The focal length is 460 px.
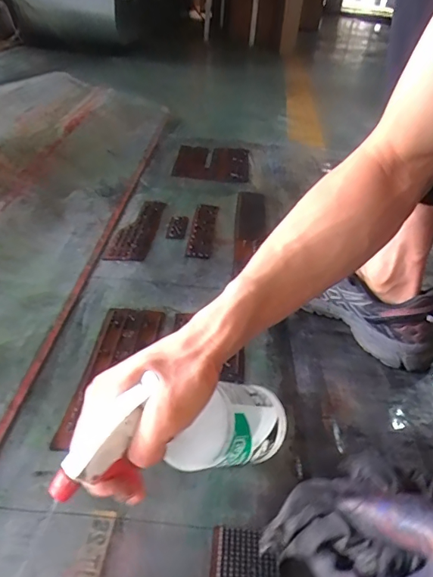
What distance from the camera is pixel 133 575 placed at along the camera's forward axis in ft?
1.215

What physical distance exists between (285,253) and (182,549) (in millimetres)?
264

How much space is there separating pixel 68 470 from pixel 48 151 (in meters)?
0.940

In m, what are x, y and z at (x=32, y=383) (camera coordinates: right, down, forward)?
(-0.213, 0.110, 0.534)

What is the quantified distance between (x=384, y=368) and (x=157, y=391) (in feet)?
1.321

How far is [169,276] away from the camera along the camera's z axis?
75.5 cm

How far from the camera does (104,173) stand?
103.9cm

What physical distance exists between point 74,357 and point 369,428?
0.360 metres

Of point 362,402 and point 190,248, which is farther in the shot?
point 190,248

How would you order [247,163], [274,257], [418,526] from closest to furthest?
[418,526], [274,257], [247,163]

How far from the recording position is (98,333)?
0.617m

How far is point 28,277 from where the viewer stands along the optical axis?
2.298 feet

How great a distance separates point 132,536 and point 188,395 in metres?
0.178

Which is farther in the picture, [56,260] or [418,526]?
[56,260]

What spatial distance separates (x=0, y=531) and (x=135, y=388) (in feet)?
0.667

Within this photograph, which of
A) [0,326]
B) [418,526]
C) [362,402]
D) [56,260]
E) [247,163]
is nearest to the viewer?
[418,526]

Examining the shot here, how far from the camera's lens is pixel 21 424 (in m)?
0.484

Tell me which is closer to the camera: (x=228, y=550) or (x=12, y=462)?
(x=228, y=550)

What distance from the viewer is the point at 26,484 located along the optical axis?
425mm

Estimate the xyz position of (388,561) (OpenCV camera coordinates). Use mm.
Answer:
(108, 171, 289)

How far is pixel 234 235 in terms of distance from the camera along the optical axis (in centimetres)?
88.0

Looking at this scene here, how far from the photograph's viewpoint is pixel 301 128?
173.3cm

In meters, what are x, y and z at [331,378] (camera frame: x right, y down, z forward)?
(0.142, 0.112, 0.571)
